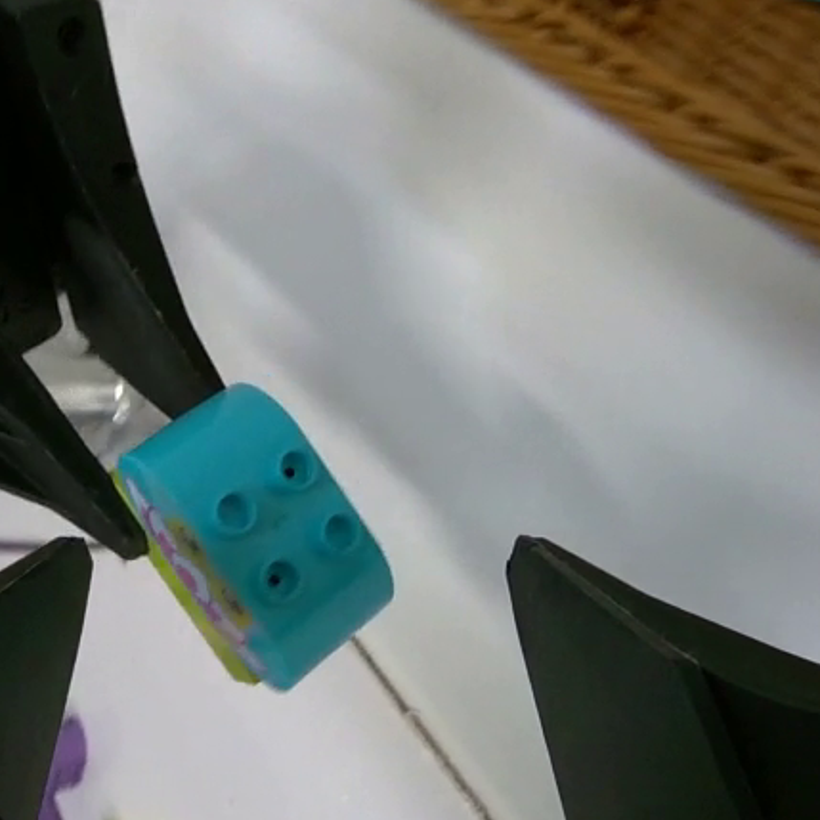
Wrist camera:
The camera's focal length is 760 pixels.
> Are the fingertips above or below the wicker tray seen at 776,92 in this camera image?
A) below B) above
A) below
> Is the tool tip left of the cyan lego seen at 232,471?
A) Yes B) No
B) No
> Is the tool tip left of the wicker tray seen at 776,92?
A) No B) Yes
B) Yes
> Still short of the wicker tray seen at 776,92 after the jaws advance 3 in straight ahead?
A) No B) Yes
B) Yes
